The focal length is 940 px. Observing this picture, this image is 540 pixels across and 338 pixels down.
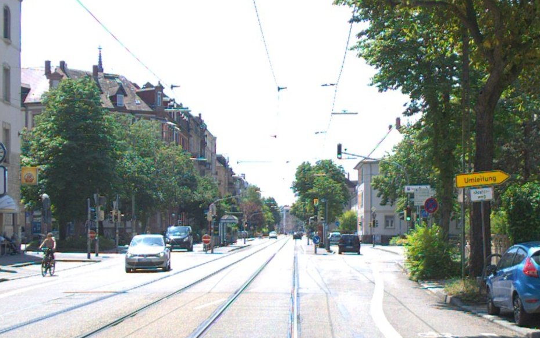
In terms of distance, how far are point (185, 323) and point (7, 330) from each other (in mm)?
2804

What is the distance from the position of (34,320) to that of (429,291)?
530 inches

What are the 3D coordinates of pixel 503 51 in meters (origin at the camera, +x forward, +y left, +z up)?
(24.07, -5.98, 2.86)

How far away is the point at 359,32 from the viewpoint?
33578mm

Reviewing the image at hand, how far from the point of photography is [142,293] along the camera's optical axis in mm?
23367

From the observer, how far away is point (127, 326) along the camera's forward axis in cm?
1490

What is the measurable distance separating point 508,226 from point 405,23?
1198 cm

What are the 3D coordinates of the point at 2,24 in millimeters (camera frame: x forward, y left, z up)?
(56001, 15558, 7970)

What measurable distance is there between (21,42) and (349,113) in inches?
820

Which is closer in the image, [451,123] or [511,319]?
[511,319]

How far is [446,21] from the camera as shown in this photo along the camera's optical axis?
81.9 feet

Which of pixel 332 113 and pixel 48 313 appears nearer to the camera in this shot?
pixel 48 313

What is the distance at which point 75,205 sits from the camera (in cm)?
7632

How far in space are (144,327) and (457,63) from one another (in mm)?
19460

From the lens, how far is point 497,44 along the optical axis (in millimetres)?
23174

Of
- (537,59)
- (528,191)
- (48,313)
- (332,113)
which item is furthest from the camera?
(332,113)

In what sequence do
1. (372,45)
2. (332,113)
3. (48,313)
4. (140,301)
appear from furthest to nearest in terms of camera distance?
(332,113) → (372,45) → (140,301) → (48,313)

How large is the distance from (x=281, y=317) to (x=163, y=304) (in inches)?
144

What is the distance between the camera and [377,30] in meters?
33.4

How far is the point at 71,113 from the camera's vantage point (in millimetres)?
77328

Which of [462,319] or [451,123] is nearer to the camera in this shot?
[462,319]

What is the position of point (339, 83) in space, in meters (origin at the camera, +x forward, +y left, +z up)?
(27.25, -2.01, 2.33)

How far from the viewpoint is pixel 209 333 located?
14108mm
